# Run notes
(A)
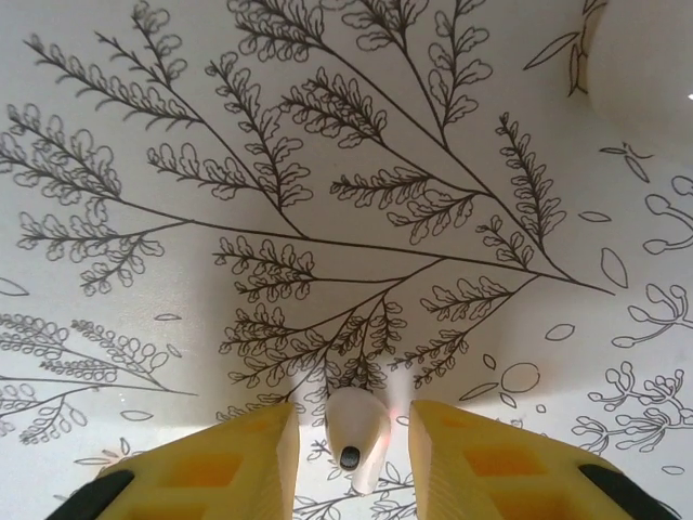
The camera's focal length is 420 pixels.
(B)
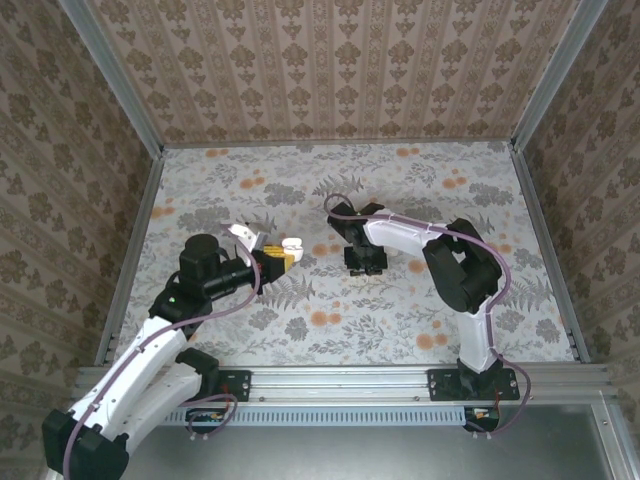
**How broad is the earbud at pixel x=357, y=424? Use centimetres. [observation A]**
1.4 centimetres

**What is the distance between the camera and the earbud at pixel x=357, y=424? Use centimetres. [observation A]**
9.1 centimetres

